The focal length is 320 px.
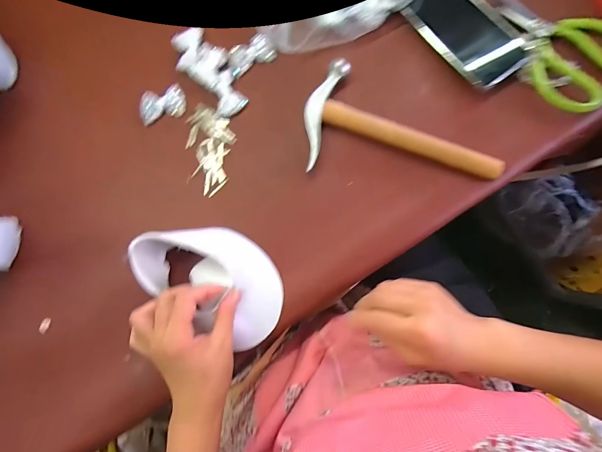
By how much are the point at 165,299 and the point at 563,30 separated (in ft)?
1.843

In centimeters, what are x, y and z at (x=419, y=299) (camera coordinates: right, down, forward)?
(12.0, 7.4, 31.8)

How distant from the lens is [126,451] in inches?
33.48

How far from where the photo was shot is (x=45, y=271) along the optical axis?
1.403 feet

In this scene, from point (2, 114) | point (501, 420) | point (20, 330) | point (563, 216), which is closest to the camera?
point (501, 420)

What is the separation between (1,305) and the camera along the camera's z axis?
383 mm

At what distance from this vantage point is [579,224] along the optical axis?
88.6 centimetres

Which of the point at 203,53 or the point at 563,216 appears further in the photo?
the point at 563,216

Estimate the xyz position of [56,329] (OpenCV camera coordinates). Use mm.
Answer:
(-318, 134, 409)

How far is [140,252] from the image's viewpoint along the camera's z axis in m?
0.355

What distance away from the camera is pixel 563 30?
0.383 meters

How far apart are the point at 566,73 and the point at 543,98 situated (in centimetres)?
4.4

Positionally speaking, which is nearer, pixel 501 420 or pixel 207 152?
pixel 501 420

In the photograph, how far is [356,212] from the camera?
0.392 meters

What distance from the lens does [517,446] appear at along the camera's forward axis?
18.7cm

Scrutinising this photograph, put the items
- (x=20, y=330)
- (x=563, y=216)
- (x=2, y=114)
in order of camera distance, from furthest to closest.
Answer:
(x=563, y=216)
(x=2, y=114)
(x=20, y=330)

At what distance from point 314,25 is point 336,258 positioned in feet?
0.958

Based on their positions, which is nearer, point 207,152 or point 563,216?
point 207,152

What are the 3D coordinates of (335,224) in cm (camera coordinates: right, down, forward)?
(4.3, -0.2, 39.2)

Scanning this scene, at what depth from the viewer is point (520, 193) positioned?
933 mm

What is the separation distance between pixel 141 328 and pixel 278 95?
32.0cm

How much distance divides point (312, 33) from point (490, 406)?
17.02 inches

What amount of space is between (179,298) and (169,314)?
0.019 metres
